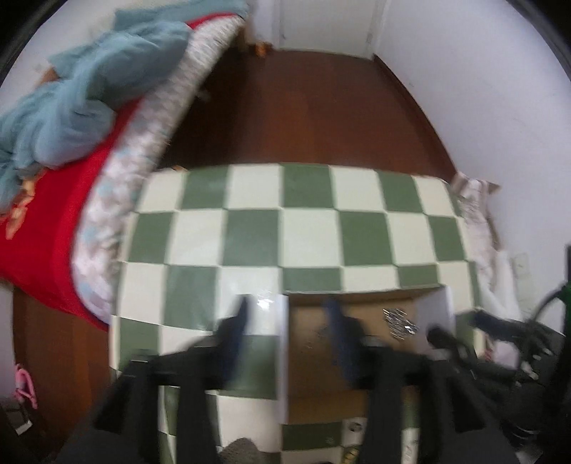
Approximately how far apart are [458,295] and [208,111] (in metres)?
1.356

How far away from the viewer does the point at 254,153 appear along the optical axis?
0.918 metres

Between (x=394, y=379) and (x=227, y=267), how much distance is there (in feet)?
0.771

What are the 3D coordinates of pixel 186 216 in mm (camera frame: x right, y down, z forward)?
(-144, -37, 289)

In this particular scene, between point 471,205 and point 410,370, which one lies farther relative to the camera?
point 471,205

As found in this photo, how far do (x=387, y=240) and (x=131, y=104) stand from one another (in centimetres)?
62.4

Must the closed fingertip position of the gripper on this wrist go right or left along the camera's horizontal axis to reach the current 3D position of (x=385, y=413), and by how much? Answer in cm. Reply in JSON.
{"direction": "right", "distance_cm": 3.0}

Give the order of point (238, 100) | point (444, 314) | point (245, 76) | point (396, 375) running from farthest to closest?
point (245, 76)
point (238, 100)
point (444, 314)
point (396, 375)

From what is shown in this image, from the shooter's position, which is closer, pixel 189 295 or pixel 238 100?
pixel 189 295

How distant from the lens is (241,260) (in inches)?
10.58

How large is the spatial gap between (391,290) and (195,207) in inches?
10.71

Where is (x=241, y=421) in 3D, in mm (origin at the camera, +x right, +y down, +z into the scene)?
(-55, 216, 194)

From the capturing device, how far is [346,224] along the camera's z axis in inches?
11.47

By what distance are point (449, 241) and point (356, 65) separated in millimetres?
1942

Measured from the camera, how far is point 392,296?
0.225m

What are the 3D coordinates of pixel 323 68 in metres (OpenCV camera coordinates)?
(0.284, -1.375, 1.308)

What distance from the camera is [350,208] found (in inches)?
11.82

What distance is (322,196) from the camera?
306mm

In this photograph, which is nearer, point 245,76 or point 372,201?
point 372,201

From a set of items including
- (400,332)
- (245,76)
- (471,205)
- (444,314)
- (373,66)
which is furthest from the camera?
(373,66)

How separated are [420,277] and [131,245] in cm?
42.6

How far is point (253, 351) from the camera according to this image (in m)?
0.229

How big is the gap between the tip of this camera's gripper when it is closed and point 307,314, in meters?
0.127

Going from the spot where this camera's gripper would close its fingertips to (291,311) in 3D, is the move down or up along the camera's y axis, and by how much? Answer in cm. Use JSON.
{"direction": "down", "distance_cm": 4.5}

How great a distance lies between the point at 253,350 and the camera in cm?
23.0

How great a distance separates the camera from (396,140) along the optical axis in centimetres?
101.2

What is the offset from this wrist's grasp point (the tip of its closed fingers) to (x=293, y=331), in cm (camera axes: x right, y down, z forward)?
(0.7, 6.7, 10.7)
